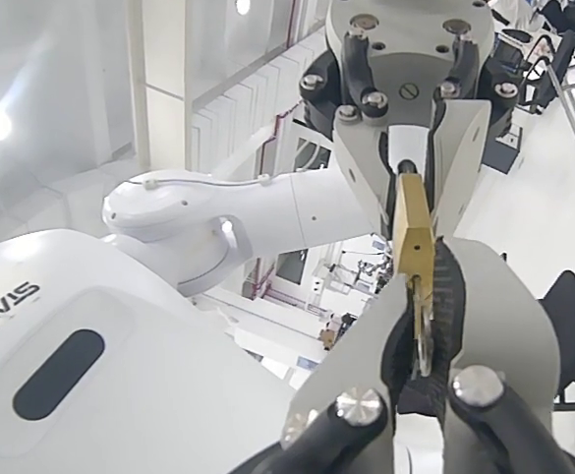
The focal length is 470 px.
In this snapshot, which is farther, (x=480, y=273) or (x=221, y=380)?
(x=221, y=380)

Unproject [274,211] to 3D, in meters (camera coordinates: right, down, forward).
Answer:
(-0.012, -0.027, 0.559)

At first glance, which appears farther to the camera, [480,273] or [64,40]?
[64,40]

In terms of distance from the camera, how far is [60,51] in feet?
12.520

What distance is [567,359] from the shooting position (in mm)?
1170

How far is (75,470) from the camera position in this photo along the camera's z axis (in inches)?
12.57

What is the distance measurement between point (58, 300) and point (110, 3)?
414.1 cm

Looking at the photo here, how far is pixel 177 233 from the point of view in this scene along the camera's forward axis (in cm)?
55.8

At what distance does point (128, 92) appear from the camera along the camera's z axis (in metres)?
4.474

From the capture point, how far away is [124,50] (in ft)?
13.935

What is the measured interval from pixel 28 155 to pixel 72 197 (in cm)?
44.5

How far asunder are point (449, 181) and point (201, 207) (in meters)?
0.435

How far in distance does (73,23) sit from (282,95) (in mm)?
2554

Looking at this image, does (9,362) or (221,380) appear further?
(221,380)

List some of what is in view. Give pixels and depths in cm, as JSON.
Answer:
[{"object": "key", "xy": [425, 343], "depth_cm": 10.4}]

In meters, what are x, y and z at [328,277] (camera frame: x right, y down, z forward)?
(0.513, 0.508, 5.923)

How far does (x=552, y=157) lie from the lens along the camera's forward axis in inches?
135.86

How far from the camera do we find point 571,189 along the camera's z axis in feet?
9.267
